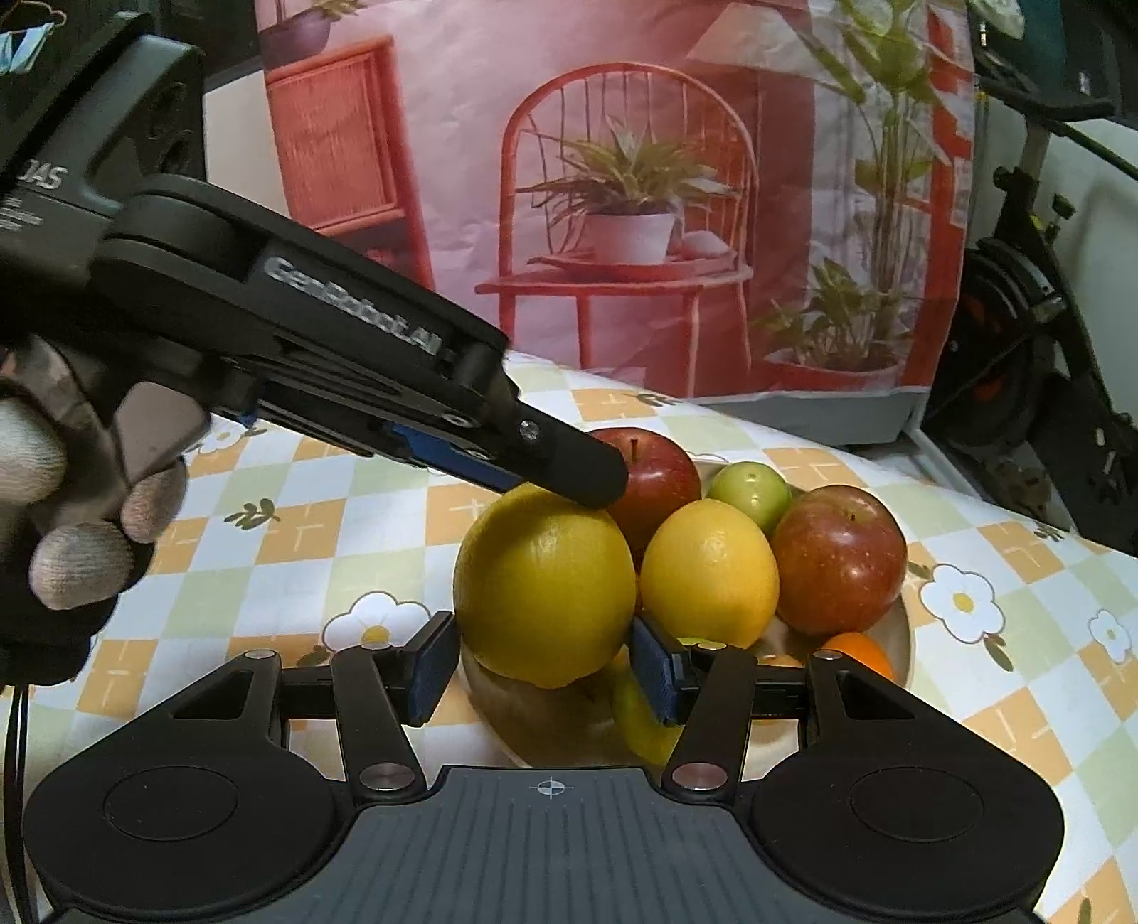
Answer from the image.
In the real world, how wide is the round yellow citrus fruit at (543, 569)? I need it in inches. roughly 1.9 in
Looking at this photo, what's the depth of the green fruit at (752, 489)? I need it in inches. 9.1 in.
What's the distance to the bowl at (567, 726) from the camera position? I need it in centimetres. The camera is 18.6 cm from the bowl at (567, 726).
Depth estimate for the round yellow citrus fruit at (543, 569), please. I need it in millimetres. Depth: 125 mm.
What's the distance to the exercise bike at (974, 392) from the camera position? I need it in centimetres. About 87.0 cm.
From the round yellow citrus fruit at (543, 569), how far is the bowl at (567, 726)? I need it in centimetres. Approximately 9.2 cm.
